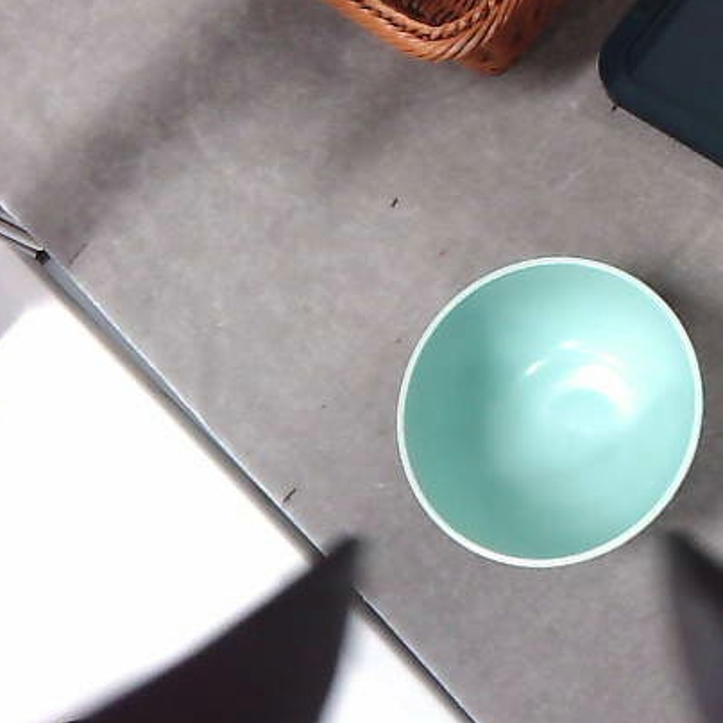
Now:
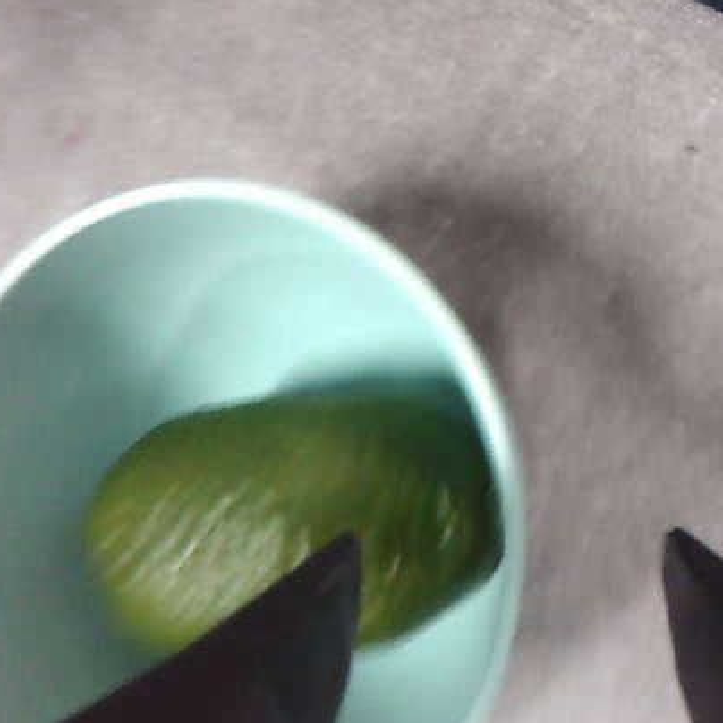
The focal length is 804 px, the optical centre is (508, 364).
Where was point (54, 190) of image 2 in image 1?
[430, 276]
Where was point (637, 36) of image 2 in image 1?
out of view
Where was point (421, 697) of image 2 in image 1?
[632, 508]
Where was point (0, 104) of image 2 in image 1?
[404, 232]
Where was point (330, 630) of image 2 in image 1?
on the gripper
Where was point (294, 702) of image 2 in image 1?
on the gripper
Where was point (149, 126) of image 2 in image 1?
[488, 247]
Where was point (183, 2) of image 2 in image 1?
[514, 189]
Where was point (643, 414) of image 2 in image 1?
out of view
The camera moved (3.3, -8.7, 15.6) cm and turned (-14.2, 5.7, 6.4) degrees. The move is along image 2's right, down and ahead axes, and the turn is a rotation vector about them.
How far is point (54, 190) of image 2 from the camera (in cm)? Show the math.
In image 1: (430, 276)
Lens distortion: small
Without the rotation = (430, 276) rotated by (14.2, -5.7, -6.4) degrees = (319, 76)
Parallax in x = 319 − 54 = 265 px
Pixels from centre = 319 − 508 = -189 px
Depth = (focal length × move right − pixels from centre × move ahead) / parallax = (804 × 3.3 − (-189) × 15.6) / 265 = (2653.2 − (-2948.4)) / 265 = 5601.6 / 265 = 21.1 cm
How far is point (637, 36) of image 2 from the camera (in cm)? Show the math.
In image 1: out of view, so can't triangulate
Depth ≈ 17.8 cm
